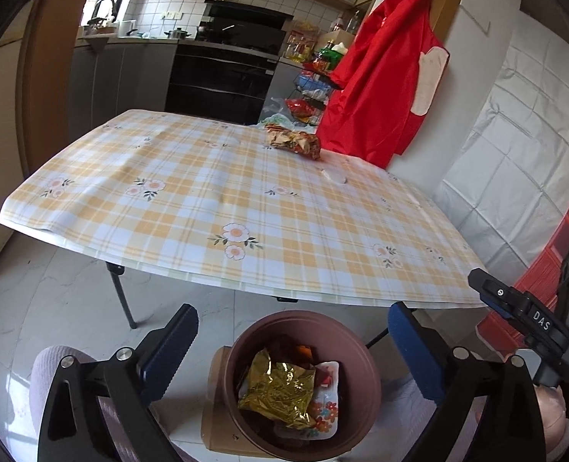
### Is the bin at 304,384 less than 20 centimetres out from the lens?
No.

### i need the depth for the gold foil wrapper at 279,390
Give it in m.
0.308 metres.

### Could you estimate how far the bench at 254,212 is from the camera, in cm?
38.2 centimetres.

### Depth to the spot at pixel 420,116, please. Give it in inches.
25.3 inches.

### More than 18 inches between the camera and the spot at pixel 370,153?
Yes.

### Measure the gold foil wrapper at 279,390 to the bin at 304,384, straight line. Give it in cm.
4.9 centimetres.

